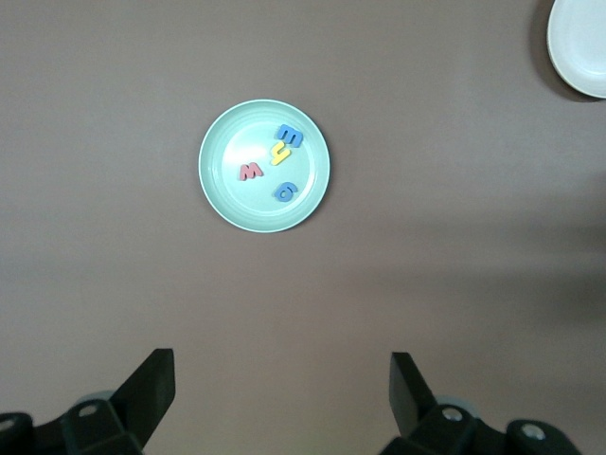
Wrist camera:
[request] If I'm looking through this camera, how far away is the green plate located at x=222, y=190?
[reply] Approx. 57.8 centimetres.
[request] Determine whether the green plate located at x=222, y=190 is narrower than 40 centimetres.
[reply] Yes.
